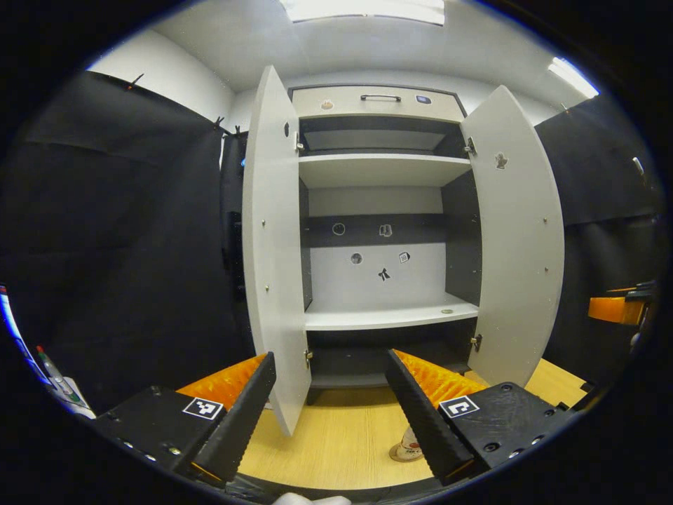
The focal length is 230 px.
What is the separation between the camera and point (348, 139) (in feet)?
2.117

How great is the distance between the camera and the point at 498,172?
0.380m

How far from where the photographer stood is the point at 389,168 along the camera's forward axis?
56.1 cm

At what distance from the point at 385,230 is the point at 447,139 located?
0.416 m

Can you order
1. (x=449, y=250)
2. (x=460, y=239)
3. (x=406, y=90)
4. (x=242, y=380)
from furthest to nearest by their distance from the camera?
(x=449, y=250) > (x=460, y=239) > (x=406, y=90) > (x=242, y=380)

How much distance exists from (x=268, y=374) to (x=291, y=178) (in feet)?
1.306

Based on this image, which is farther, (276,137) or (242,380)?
(276,137)

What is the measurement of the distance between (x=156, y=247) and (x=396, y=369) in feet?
3.021

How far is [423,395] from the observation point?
3.21 inches

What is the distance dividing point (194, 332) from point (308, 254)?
2.209ft

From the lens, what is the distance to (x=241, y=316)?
1124 mm

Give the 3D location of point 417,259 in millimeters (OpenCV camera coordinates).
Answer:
(281, 28, 756)

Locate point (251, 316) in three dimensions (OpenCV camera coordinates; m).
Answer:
(-0.103, 0.088, 0.252)

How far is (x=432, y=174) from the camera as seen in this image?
59.6 cm

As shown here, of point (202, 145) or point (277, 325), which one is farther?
point (202, 145)

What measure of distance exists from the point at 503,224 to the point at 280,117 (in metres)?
0.520

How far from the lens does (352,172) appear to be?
0.591 metres

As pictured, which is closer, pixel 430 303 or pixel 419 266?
pixel 430 303

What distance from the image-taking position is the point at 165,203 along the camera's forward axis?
70.1 cm

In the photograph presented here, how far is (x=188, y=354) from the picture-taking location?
739 millimetres

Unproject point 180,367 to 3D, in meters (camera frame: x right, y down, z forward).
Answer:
(-0.673, 0.559, 0.675)

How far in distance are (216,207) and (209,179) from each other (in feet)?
0.558

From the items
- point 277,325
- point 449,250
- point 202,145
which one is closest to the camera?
point 277,325
